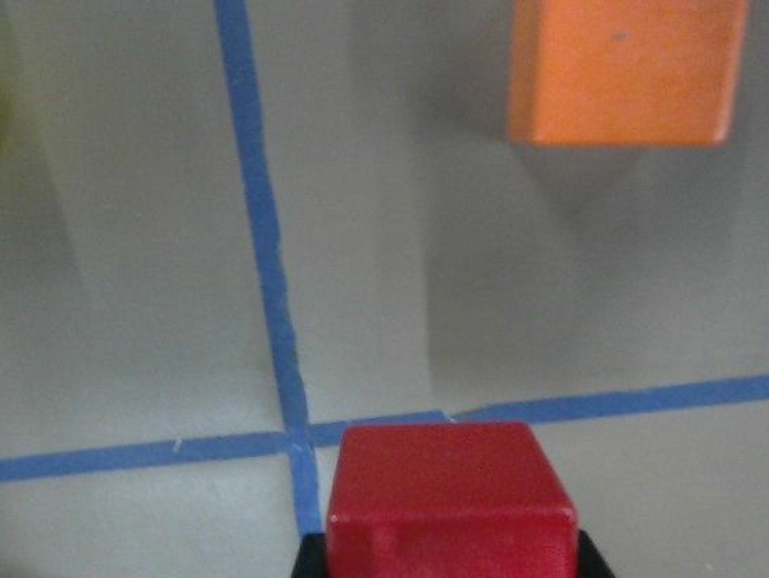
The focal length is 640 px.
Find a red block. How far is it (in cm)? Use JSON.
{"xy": [449, 534], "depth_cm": 12.3}
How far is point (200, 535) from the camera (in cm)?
25.1
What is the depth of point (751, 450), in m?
0.238
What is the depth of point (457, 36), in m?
0.199
